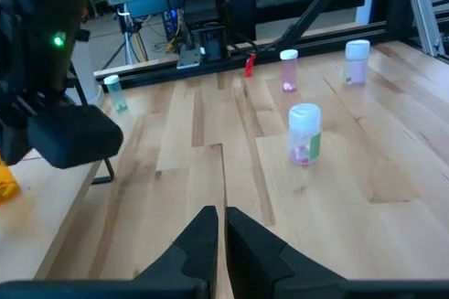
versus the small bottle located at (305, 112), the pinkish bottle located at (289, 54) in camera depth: farther
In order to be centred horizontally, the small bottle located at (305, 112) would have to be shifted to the left.
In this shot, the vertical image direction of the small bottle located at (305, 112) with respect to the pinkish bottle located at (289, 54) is down.
